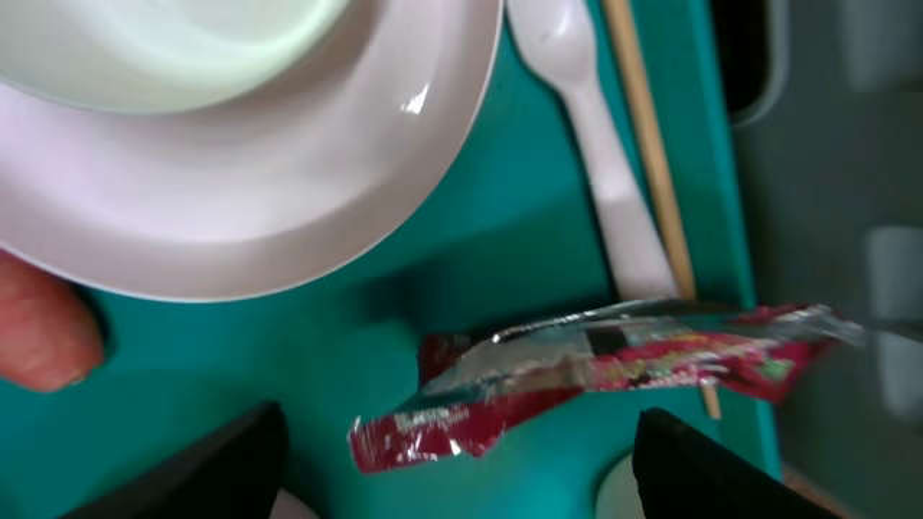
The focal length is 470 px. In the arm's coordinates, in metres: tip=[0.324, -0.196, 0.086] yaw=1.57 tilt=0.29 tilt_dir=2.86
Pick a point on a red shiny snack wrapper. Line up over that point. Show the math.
Red shiny snack wrapper: at (498, 376)
Where the gripper would land: (442, 314)
Offset right in the image ≈ 0.014 m
Offset up in the image ≈ -0.005 m
Image right, in the arm's axes = (cos(yaw), sin(yaw)) = (cos(1.57), sin(1.57)) = (0.001, 1.000)
Image up, in the arm's axes = (-sin(yaw), cos(yaw)) = (-1.000, 0.001)
Move = offset right × image right + offset up × image up = 0.014 × (0.001, 1.000) + (-0.005) × (-1.000, 0.001) = (0.005, 0.014) m
Goal = tip + move = (0.324, -0.196) + (0.005, 0.014) = (0.329, -0.182) m
Length of the move = √(0.005² + 0.014²) = 0.015 m
Lined up before moving (within 0.02 m)? 0.015 < 0.02, so yes
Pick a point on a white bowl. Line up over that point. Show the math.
White bowl: at (123, 56)
Where the gripper would land: (442, 314)
Offset right in the image ≈ -0.099 m
Offset up in the image ≈ 0.085 m
Image right, in the arm's axes = (cos(yaw), sin(yaw)) = (cos(1.57), sin(1.57)) = (0.001, 1.000)
Image up, in the arm's axes = (-sin(yaw), cos(yaw)) = (-1.000, 0.001)
Move = offset right × image right + offset up × image up = -0.099 × (0.001, 1.000) + 0.085 × (-1.000, 0.001) = (-0.085, -0.099) m
Goal = tip + move = (0.324, -0.196) + (-0.085, -0.099) = (0.239, -0.295) m
Length of the move = √((-0.085)² + (-0.099)²) = 0.130 m
Lined up before moving (within 0.02 m)? 0.130 ≥ 0.02, so no
